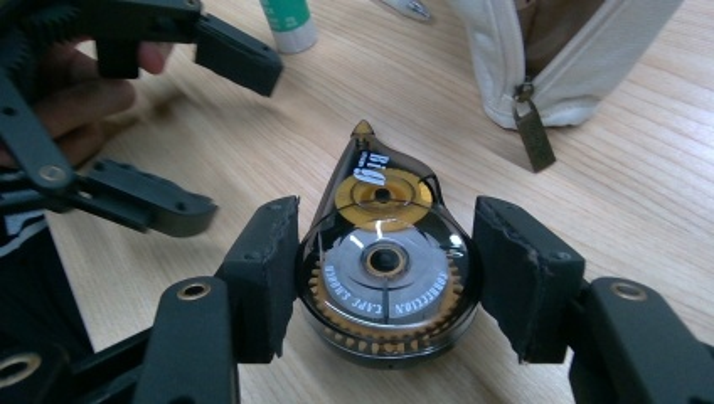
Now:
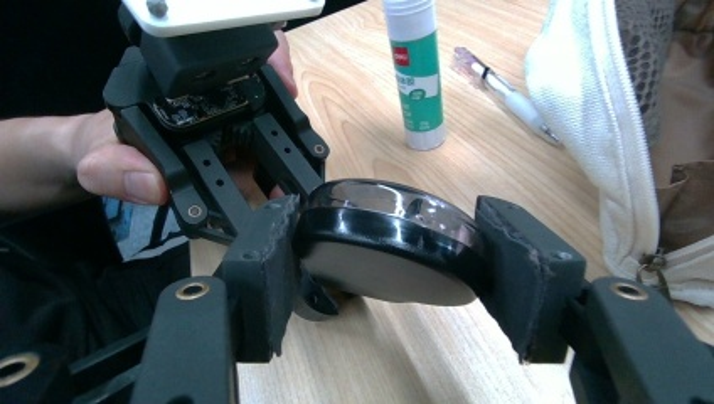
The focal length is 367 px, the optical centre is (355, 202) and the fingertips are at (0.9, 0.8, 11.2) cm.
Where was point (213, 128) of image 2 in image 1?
[6, 30]
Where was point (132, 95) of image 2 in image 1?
out of view
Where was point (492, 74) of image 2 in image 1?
out of view
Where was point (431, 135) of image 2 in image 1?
[302, 34]
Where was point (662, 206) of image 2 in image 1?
[524, 26]
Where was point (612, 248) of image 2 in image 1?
[489, 93]
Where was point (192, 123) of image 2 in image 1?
out of view
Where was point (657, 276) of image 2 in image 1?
[529, 107]
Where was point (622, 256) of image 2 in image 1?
[498, 97]
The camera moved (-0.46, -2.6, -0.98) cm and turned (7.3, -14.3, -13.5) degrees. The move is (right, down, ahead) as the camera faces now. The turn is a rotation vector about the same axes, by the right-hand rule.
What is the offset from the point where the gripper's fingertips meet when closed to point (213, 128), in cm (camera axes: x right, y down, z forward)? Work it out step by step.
Match in image 1: (6, 30)
Lens distortion: small
Without the rotation = (6, 30) rotated by (-7.3, 14.3, 13.5) degrees = (193, 55)
Parallax in y = 55 - 128 = -73 px
Pixels from centre = 55 - 202 = -147 px
Depth = (focal length · move down - pixels from centre · move ahead) / parallax = (367 · (-2.6) - (-147) · (-0.98)) / (-73) = (-954.2 - 144.06) / (-73) = -1098.26 / (-73) = 15.0 cm
Right of the camera = (x - centre x) · depth / focal length = (213 - 355) · 15.0 / 367 = -5.8 cm
Down from the camera = (y - centre y) · depth / focal length = (128 - 202) · 15.0 / 367 = -3.0 cm
Offset = (right, down, depth) - fingertips = (-5.8, -3.0, 15.0) - (0.9, 0.8, 11.2) = (-6.7, -3.8, 3.8) cm
Is that point where the fingertips would close? no
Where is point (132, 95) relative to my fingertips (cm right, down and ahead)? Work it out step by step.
Match in image 1: out of view, so can't triangulate
Estimated depth ≈ 14.5 cm
Right of the camera = (x - centre x) · depth / focal length = (132 - 355) · 14.5 / 367 = -8.8 cm
Down from the camera = (y - centre y) · depth / focal length = (95 - 202) · 14.5 / 367 = -4.2 cm
Offset = (right, down, depth) - fingertips = (-8.8, -4.2, 14.5) - (0.9, 0.8, 11.2) = (-9.7, -5.0, 3.3) cm
Is that point where the fingertips would close? no
